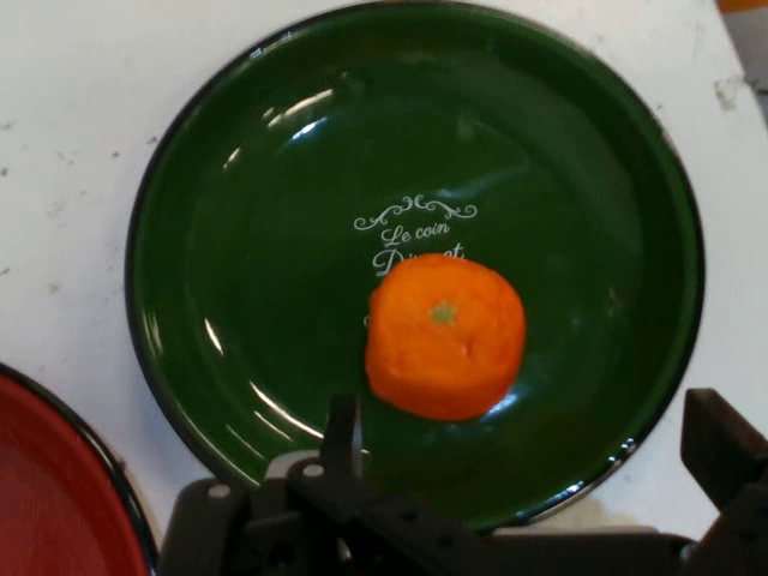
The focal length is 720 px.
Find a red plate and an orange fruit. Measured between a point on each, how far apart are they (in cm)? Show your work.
Red plate: at (48, 479), depth: about 27.8 cm
Orange fruit: at (445, 336), depth: about 25.3 cm
Difference in the image plane: about 15.9 cm
Depth difference = 27.8 - 25.3 = 2.5 cm
Straight-line distance = sqrt(difference in the image plane^2 + depth difference^2) = sqrt(15.9^2 + 2.5^2) = 16.1 cm
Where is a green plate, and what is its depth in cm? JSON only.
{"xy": [240, 239], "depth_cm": 31.5}
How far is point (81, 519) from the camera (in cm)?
27.5
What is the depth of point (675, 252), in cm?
28.2
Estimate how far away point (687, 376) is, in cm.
29.3
